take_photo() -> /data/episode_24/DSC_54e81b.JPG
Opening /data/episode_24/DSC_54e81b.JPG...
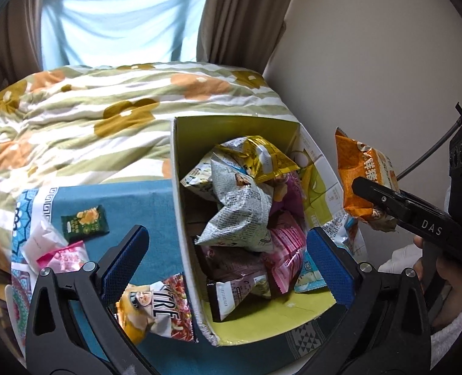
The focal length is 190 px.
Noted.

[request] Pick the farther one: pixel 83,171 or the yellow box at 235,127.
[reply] Pixel 83,171 is further away.
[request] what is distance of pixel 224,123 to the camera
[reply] About 0.307 m.
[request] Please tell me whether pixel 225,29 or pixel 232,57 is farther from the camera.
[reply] Pixel 232,57 sits farther back.
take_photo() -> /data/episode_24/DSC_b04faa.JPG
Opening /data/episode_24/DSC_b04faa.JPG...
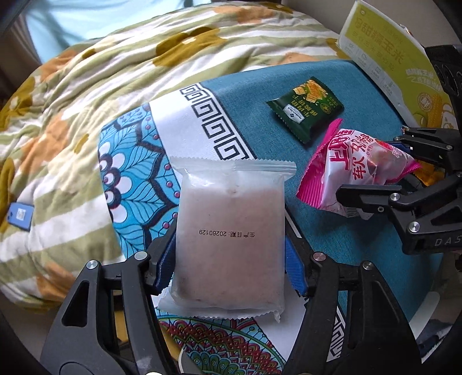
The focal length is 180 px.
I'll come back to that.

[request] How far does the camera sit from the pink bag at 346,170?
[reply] The pink bag at 346,170 sits about 0.097 m away.
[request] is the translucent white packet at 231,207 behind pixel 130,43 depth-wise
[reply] no
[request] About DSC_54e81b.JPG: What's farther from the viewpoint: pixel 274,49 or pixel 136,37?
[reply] That would be pixel 274,49.
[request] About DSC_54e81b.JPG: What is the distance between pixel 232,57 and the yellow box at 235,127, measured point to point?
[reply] That's roughly 1.101 m.
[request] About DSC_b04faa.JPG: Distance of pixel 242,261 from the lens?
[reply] The camera is 0.087 m from pixel 242,261.
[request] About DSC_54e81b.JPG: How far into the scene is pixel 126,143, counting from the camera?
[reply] Pixel 126,143 sits about 0.566 m away.
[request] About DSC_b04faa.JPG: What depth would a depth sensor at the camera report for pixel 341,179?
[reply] That's 0.098 m.
